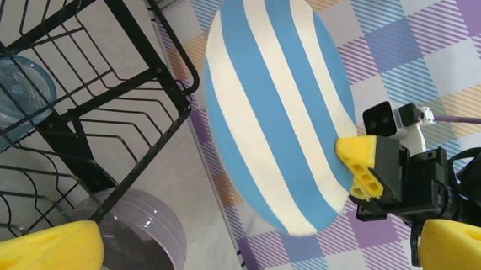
Is the statement 'the translucent tumbler is to the left of the gripper, as the camera sees it' false or true? -> true
Coming at the translucent tumbler from the side nearest the gripper: is that from the right or left in the image? -> right
